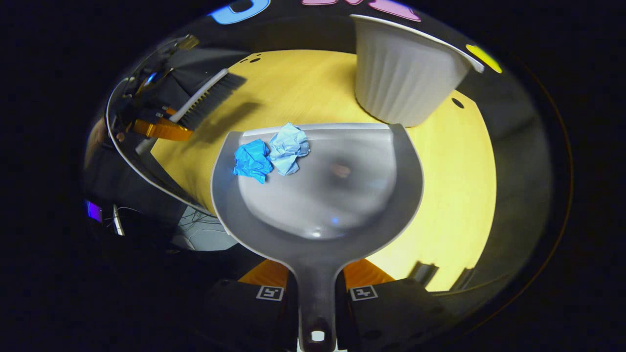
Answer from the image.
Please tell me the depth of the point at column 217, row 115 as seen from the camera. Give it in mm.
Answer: Approximately 269 mm.
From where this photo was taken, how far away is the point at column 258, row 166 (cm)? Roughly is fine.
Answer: Approximately 15 cm.
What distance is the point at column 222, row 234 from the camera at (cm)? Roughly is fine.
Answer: Approximately 100 cm.
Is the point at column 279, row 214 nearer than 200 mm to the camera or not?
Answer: Yes.
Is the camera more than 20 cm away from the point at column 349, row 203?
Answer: No.
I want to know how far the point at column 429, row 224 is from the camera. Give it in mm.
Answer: Approximately 161 mm.
